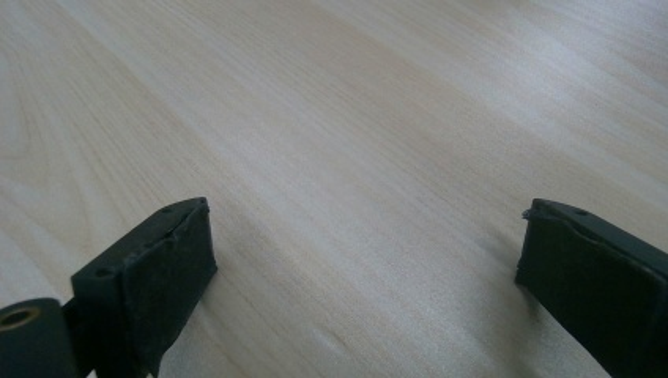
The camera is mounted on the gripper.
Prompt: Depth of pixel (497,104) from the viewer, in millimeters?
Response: About 128 mm from the camera.

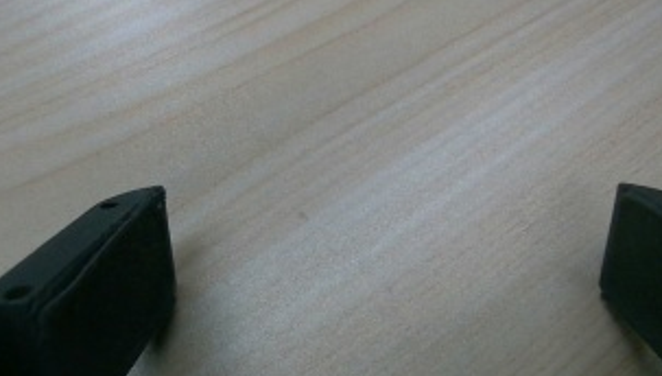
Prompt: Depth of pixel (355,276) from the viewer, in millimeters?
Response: About 103 mm from the camera.

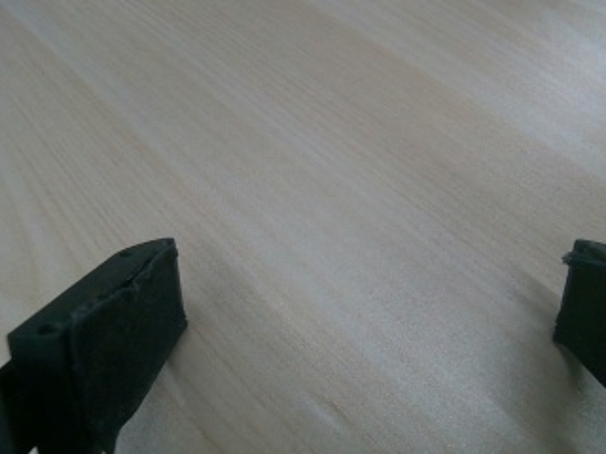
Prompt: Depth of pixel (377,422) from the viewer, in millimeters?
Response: About 89 mm from the camera.

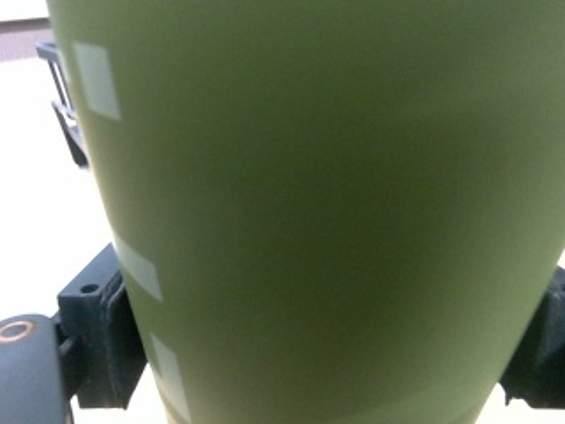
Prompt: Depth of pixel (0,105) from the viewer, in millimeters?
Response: About 1190 mm from the camera.

